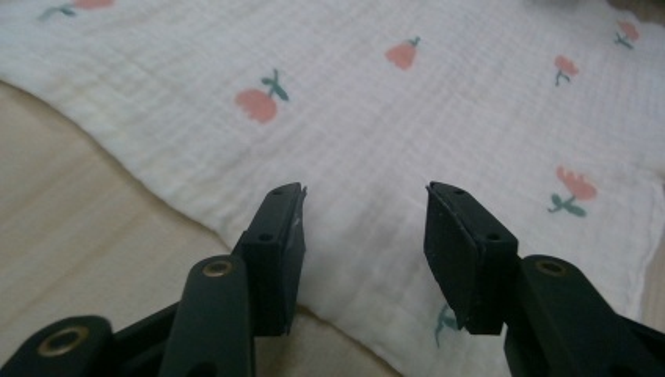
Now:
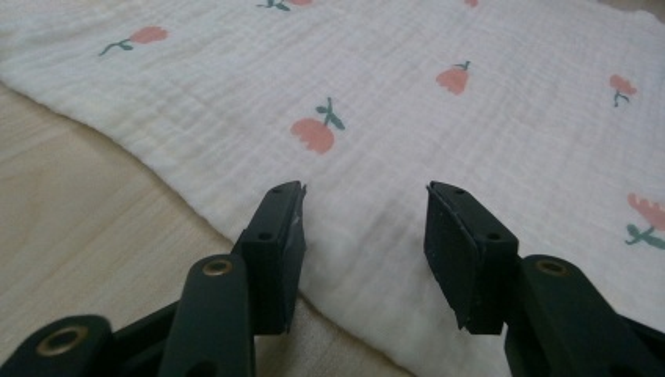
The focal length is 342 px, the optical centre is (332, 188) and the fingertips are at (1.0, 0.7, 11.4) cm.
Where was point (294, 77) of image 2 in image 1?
[242, 49]
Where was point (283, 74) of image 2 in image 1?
[231, 45]
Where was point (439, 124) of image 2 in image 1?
[382, 98]
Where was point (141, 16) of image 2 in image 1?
out of view
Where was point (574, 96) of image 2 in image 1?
[519, 75]
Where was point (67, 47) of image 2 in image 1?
[5, 11]
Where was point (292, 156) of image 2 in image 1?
[233, 125]
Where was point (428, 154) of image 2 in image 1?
[369, 126]
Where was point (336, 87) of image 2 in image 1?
[284, 59]
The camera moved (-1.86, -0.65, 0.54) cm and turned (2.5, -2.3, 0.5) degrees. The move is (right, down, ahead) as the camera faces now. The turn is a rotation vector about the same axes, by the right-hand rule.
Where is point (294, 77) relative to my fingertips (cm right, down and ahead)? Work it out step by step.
Same point in image 1: (242, 49)
Lens distortion: small
With the camera's turn undone = (242, 49) rotated by (-2.5, 2.3, -0.5) degrees = (257, 68)
Parallax in x = 257 - 294 = -37 px
Pixels from centre = 257 - 332 = -75 px
Depth = (focal length * move right - pixels from centre * move ahead) / parallax = (342 * (-1.86) - (-75) * 0.54) / (-37) = (-636.12 - (-40.5)) / (-37) = -595.62 / (-37) = 16.1 cm
Right of the camera = (x - centre x) * depth / focal length = (294 - 332) * 16.1 / 342 = -1.8 cm
Down from the camera = (y - centre y) * depth / focal length = (77 - 188) * 16.1 / 342 = -5.2 cm
From the fingertips = (right, down, depth) - fingertips = (-1.8, -5.2, 16.1) - (1.0, 0.7, 11.4) = (-2.8, -5.9, 4.7) cm
Would the fingertips close on that exact spot? no
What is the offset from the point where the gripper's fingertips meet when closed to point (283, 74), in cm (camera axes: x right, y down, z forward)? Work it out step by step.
Same point in image 1: (231, 45)
Lens distortion: small
With the camera's turn undone = (231, 45) rotated by (-2.5, 2.3, -0.5) degrees = (246, 64)
Parallax in x = 246 - 283 = -37 px
Pixels from centre = 246 - 332 = -86 px
Depth = (focal length * move right - pixels from centre * move ahead) / parallax = (342 * (-1.86) - (-86) * 0.54) / (-37) = (-636.12 - (-46.44)) / (-37) = -589.68 / (-37) = 15.9 cm
Right of the camera = (x - centre x) * depth / focal length = (283 - 332) * 15.9 / 342 = -2.3 cm
Down from the camera = (y - centre y) * depth / focal length = (74 - 188) * 15.9 / 342 = -5.3 cm
From the fingertips = (right, down, depth) - fingertips = (-2.3, -5.3, 15.9) - (1.0, 0.7, 11.4) = (-3.3, -6.0, 4.5) cm
Would the fingertips close on that exact spot? no
